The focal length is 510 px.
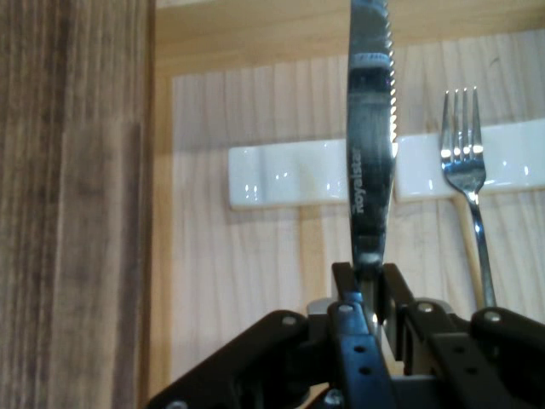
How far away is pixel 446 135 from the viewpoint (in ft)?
1.14

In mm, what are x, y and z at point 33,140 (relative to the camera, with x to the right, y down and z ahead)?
(-143, -38, 310)

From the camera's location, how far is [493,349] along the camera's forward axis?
131mm

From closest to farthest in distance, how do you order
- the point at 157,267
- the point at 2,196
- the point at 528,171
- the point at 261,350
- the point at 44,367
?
the point at 261,350, the point at 44,367, the point at 2,196, the point at 528,171, the point at 157,267

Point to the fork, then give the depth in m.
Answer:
(464, 163), 0.344 m

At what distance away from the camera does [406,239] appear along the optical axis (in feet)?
1.19

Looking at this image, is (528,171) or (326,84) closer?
(528,171)

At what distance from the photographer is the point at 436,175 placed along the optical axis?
0.35 meters

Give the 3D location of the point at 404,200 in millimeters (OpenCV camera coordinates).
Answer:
(91, -2, 358)

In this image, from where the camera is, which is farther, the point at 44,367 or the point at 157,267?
the point at 157,267

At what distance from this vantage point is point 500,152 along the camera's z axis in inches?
13.58

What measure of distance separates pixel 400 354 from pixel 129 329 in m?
0.17

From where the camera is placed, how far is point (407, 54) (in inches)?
15.35

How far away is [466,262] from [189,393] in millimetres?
286

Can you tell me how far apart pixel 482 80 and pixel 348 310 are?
29.5cm

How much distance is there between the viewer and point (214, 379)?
110 mm

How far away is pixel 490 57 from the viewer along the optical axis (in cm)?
37.8

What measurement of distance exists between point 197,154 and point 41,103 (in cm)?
12.5
